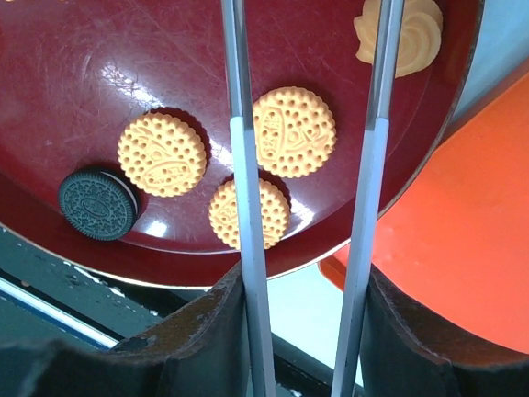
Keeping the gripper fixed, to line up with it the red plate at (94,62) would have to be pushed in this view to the right.
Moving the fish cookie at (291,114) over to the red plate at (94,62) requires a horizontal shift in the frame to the left.
